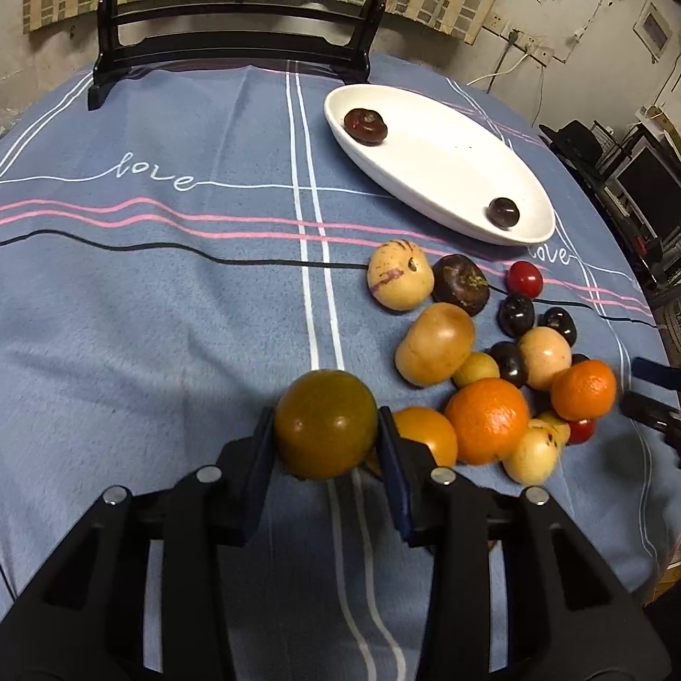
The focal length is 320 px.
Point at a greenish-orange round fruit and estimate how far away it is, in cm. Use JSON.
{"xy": [326, 415], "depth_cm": 10.1}
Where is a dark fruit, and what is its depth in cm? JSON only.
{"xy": [515, 315], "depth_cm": 19.4}
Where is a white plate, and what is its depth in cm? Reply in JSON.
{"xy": [436, 159], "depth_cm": 28.4}
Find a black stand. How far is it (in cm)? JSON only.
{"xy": [346, 60], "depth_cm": 32.2}
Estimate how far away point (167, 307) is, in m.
0.152
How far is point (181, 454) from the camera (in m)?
0.123
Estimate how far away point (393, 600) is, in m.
0.110
